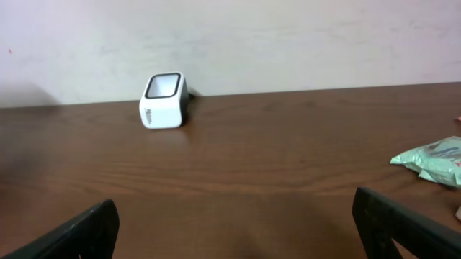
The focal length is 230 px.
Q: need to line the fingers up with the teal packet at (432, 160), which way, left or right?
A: right
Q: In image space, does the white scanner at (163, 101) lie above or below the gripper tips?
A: above
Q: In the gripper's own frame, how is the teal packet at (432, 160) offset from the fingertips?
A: 25.8 cm to the right; 8.7 cm down; 18.1 cm forward
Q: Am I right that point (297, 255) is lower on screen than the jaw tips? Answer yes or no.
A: yes
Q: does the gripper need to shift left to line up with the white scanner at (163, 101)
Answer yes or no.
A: yes
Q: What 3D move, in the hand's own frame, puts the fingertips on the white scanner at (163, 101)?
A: 13.4 cm to the left; 7.5 cm down; 38.2 cm forward
